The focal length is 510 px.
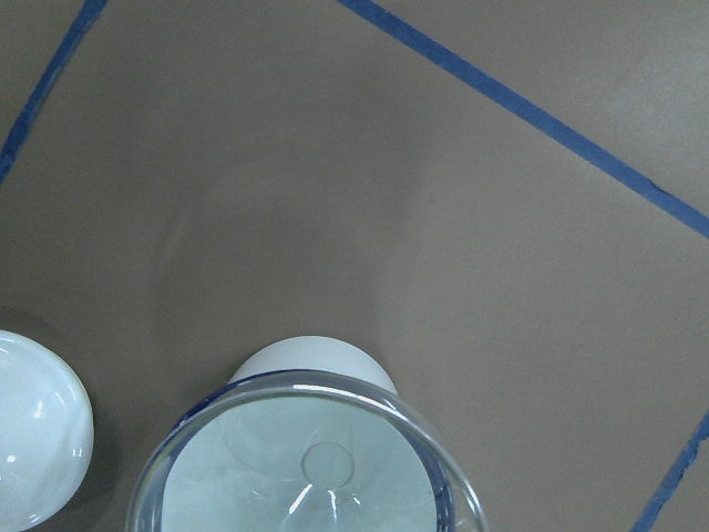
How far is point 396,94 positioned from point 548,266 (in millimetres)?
120

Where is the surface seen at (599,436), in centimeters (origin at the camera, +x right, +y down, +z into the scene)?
(13.4, 9.2, 28.0)

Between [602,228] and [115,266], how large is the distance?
0.835ft

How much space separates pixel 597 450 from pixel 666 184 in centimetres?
14.8

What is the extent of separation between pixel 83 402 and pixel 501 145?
0.826ft

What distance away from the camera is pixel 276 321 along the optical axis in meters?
0.269

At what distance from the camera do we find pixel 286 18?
25.9cm

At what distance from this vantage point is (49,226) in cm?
26.2

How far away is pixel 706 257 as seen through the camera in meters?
0.275

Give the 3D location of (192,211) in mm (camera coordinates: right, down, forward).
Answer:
(-83, -29, 264)

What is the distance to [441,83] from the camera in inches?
10.38

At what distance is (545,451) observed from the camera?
0.280 meters

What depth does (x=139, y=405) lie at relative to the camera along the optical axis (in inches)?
10.61

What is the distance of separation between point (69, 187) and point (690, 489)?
0.371 meters

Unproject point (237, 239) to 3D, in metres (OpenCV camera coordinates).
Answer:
(-0.060, -0.015, 0.266)

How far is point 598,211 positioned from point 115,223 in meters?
0.251

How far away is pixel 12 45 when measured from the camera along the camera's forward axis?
25.5 cm

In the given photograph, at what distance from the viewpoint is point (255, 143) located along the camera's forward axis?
0.263 meters
